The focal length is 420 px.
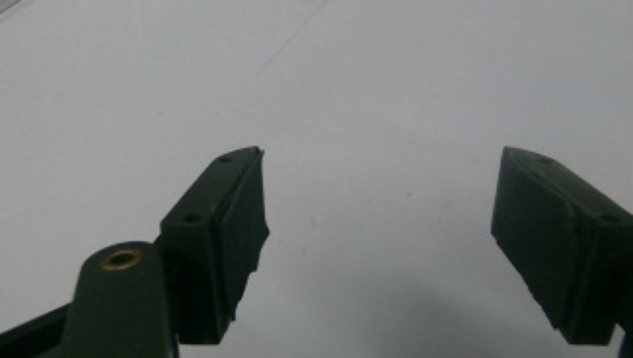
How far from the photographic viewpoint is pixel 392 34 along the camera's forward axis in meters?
0.209

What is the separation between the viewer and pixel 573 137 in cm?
14.8

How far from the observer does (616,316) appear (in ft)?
0.213

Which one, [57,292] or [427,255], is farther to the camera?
[57,292]

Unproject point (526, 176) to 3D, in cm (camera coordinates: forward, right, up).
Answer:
(8.1, 4.2, 0.1)

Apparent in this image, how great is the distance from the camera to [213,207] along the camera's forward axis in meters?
0.074

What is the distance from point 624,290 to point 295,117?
14.4 centimetres

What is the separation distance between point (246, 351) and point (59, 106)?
18.5cm

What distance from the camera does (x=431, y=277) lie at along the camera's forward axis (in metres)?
0.130

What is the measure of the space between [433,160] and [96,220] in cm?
13.7

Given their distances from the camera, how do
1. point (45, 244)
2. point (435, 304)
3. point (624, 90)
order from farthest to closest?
point (45, 244) > point (624, 90) > point (435, 304)

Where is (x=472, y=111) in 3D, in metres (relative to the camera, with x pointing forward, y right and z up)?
(0.166, 0.063, 0.027)

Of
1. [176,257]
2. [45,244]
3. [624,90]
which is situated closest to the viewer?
[176,257]

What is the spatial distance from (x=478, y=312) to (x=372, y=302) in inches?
1.22

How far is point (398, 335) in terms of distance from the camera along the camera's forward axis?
122 mm

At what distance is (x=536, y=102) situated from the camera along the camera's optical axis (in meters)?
0.162

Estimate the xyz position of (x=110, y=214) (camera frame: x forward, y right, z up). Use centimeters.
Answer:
(17.9, -8.4, -1.5)

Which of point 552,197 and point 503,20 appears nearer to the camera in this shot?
point 552,197

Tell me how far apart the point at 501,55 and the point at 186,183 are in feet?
0.485

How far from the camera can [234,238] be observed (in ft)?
0.254

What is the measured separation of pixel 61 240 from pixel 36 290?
2.1cm

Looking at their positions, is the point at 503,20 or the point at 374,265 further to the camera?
the point at 503,20

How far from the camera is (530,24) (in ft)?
0.623
